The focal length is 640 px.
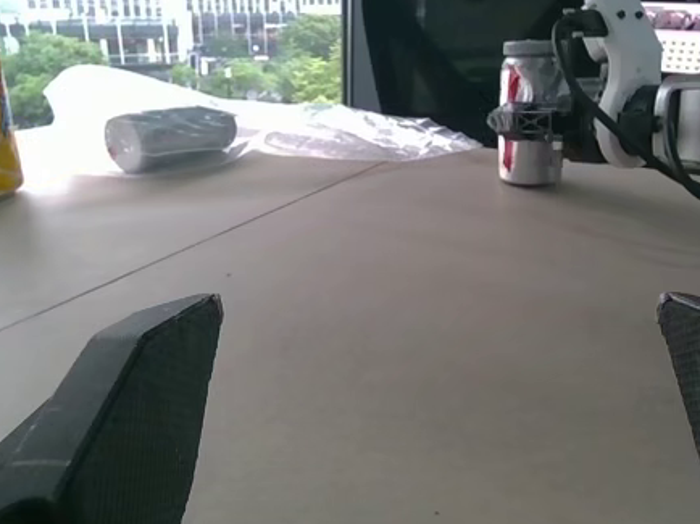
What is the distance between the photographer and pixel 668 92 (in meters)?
0.384

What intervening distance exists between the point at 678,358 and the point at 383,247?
299 millimetres

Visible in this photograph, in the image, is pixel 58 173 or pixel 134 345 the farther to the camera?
pixel 58 173

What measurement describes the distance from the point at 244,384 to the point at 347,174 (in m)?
0.342

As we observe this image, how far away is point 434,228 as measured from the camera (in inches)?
16.75

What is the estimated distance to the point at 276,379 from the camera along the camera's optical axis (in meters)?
0.254

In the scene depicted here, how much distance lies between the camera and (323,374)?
257mm

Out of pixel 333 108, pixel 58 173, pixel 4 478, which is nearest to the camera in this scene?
pixel 4 478

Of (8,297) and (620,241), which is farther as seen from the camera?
(620,241)

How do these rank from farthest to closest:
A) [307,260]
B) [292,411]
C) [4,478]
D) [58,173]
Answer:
[58,173], [307,260], [292,411], [4,478]

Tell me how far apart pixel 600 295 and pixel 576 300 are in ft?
0.056

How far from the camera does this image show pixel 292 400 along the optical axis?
240 mm

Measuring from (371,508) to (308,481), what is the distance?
0.91 inches

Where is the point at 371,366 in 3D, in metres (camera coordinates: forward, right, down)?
(0.263, 0.009, 0.044)

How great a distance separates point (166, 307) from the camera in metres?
0.091

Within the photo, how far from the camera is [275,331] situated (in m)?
0.291

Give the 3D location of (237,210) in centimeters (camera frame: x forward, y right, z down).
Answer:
(46.3, -8.0, -3.7)

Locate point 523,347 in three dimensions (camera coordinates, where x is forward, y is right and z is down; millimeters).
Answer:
(278, 77, 38)

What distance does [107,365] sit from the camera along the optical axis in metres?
0.072

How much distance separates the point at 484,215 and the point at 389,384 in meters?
0.233

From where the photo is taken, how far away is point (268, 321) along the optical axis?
0.981ft

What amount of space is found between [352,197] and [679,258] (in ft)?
0.781
